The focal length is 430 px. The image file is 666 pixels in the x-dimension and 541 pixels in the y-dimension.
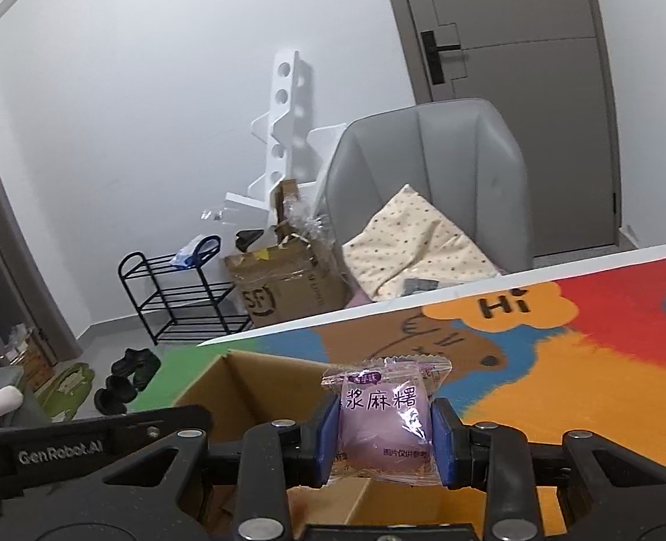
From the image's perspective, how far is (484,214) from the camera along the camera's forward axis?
963mm

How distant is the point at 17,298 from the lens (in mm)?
2343

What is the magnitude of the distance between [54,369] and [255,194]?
6.503 ft

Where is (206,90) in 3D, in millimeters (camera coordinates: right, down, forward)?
(-610, -845, 1857)

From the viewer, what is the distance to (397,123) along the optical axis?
1045 mm

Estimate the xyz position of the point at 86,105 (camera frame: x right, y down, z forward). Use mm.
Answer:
(-1364, -905, 1967)

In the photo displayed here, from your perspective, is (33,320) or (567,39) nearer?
(567,39)

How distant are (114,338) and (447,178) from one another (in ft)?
8.05

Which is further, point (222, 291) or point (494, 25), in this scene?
point (222, 291)

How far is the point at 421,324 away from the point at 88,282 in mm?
2652

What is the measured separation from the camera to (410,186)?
1023 millimetres

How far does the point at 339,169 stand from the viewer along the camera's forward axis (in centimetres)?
103.7

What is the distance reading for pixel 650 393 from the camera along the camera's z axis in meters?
0.27

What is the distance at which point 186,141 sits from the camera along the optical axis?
1.98 metres

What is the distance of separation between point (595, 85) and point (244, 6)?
159.1 cm

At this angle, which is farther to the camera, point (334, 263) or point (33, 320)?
point (33, 320)

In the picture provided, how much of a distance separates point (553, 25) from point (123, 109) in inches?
81.62

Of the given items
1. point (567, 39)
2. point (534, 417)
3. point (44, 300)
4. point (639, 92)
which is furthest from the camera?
point (44, 300)

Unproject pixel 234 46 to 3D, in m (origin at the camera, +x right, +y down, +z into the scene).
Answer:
(-0.469, -1.015, 1.750)

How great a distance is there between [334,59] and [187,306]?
150.5cm

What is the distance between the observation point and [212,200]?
209.6 cm

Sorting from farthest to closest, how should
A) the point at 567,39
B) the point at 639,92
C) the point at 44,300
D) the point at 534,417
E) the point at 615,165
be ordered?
the point at 44,300 → the point at 615,165 → the point at 567,39 → the point at 639,92 → the point at 534,417

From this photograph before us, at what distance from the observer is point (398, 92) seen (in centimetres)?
175.7
